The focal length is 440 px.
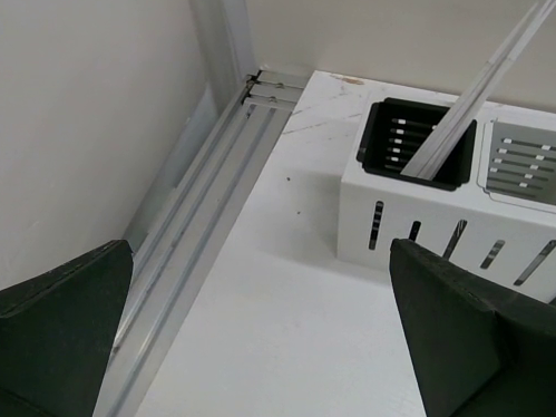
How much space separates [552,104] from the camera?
1.702ft

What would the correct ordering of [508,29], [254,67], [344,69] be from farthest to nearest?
[254,67] → [344,69] → [508,29]

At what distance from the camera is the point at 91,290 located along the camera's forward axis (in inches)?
4.56

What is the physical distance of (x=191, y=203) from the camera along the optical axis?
512 millimetres

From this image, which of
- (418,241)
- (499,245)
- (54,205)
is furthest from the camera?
(54,205)

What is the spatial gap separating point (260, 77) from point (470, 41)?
284 millimetres

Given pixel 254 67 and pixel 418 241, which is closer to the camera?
pixel 418 241

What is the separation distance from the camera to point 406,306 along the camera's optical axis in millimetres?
129

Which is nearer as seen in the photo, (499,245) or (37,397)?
(37,397)

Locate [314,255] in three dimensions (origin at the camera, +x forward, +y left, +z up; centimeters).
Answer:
(44.1, -3.7, -4.8)

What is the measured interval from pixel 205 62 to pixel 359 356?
492mm

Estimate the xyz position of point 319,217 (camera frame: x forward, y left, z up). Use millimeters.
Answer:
(467, -44, -10)

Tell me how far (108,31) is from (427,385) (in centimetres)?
45.5

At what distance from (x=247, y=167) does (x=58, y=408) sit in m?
0.445

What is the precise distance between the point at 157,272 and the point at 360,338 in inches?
8.66

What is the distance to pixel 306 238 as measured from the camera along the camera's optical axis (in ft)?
1.488

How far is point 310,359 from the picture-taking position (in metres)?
0.383

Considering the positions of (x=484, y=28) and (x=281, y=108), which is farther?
(x=281, y=108)

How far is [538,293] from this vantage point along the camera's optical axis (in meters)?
0.365

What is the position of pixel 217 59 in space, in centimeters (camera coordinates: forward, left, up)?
(65.8, 9.2, 22.6)

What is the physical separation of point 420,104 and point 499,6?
0.185 m

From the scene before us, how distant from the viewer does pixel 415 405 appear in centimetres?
35.5

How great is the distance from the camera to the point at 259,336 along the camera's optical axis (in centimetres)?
39.9
